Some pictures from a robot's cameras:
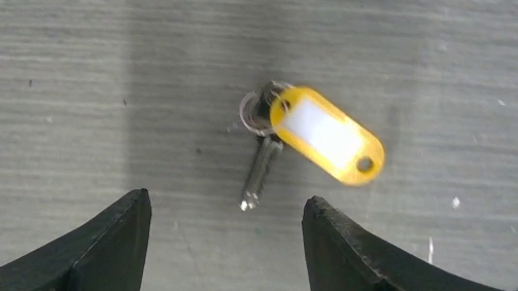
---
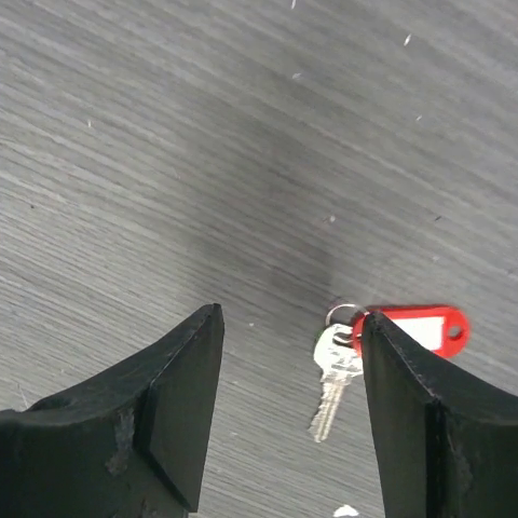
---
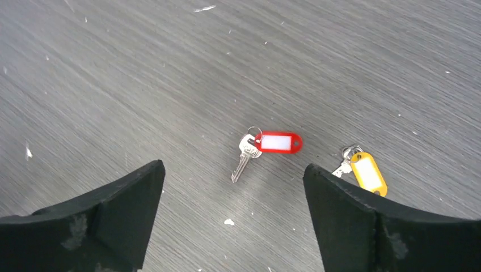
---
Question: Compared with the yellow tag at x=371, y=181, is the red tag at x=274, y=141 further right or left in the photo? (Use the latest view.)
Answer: left

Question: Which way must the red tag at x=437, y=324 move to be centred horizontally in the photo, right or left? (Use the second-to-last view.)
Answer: left

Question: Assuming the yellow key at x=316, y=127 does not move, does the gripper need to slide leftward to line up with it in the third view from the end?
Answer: Nope.

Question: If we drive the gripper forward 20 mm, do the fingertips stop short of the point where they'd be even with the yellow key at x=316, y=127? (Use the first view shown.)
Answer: Yep.

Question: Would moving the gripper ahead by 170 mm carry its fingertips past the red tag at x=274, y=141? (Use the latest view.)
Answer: Yep.

